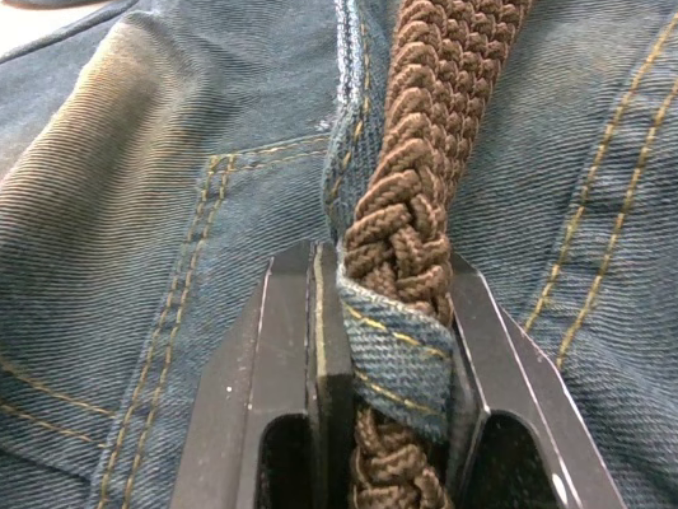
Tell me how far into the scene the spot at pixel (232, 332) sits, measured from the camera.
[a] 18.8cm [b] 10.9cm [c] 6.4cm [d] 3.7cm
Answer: c
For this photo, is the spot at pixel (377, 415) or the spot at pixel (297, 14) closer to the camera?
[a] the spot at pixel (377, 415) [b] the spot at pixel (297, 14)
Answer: a
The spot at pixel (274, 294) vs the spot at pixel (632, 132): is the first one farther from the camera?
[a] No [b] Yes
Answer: a
